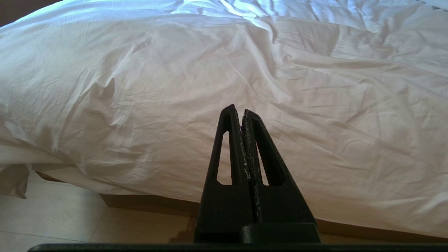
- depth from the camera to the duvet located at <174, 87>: 399 millimetres.
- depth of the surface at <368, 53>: 514 millimetres.
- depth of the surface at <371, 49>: 525 millimetres.
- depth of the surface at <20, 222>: 813 millimetres.
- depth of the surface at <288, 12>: 732 millimetres.
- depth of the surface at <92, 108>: 417 millimetres.
